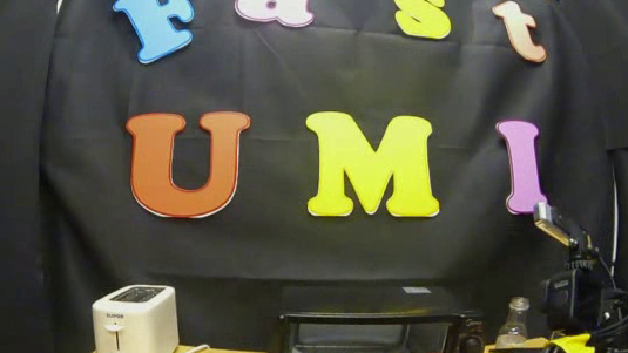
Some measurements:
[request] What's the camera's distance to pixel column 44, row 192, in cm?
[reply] 76.7 cm
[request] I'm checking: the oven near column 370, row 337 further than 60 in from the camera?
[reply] No
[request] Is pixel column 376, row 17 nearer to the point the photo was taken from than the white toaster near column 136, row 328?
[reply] No
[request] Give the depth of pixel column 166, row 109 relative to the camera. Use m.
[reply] 0.895 m
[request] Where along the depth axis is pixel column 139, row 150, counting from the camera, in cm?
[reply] 85.6 cm
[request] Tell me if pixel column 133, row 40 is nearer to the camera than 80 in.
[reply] Yes
